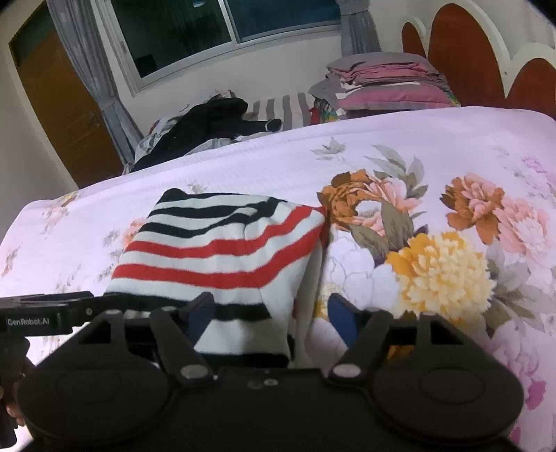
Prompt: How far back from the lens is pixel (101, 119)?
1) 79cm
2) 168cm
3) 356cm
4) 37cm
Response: 2)

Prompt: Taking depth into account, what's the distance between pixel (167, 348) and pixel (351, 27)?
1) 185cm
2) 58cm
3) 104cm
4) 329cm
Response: 1)

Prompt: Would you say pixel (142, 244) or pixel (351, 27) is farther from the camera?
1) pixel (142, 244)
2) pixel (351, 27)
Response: 2)

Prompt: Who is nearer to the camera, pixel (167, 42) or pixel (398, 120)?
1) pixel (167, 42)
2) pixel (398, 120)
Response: 2)

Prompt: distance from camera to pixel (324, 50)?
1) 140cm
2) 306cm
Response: 1)

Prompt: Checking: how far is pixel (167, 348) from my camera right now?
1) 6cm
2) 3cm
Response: 1)

